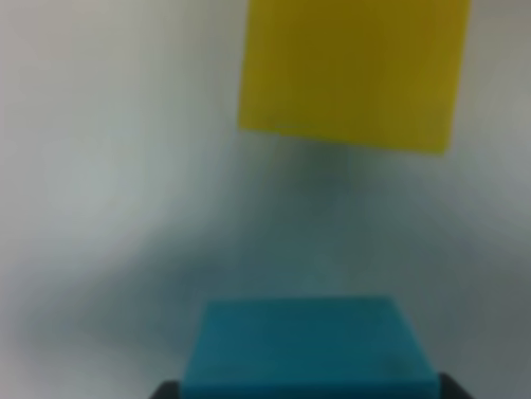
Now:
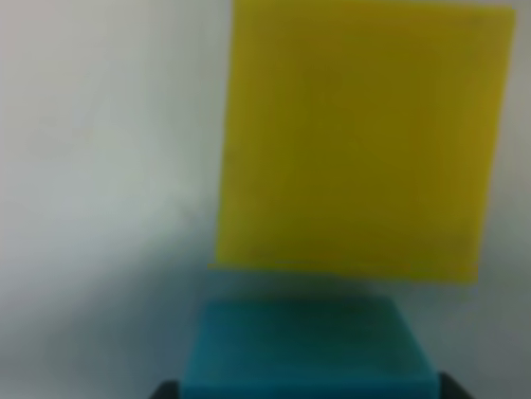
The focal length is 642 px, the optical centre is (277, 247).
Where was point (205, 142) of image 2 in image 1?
[223, 63]
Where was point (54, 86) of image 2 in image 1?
[97, 7]
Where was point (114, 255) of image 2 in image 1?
[140, 158]
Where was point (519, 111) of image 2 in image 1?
[487, 51]
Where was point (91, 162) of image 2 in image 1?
[124, 75]
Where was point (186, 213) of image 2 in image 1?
[203, 124]
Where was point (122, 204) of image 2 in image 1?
[148, 113]
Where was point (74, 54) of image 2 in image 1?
out of view
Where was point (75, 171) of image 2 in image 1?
[110, 82]
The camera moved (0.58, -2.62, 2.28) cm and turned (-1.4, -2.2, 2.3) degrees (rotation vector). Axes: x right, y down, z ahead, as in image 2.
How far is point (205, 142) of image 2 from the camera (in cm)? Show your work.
In image 1: (223, 63)
Lens distortion: small
With the camera's turn undone = (223, 63) rotated by (1.4, 2.2, -2.3) degrees = (240, 48)
Shift in y = 48 - 142 = -94 px
Pixels from centre = 48 - 247 = -199 px
Depth = (focal length × move down - pixels from centre × move ahead) / shift = (642 × (-2.62) - (-199) × 2.28) / (-94) = (-1682.04 - (-453.72)) / (-94) = -1228.32 / (-94) = 13.1 cm
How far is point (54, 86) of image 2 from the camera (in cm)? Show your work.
In image 1: (97, 7)
Lens distortion: small
With the camera's turn undone = (97, 7) rotated by (1.4, 2.2, -2.3) degrees = (112, -2)
Shift in y = -2 - 86 = -88 px
Pixels from centre = -2 - 247 = -249 px
Depth = (focal length × move down - pixels from centre × move ahead) / shift = (642 × (-2.62) - (-249) × 2.28) / (-88) = (-1682.04 - (-567.72)) / (-88) = -1114.32 / (-88) = 12.7 cm
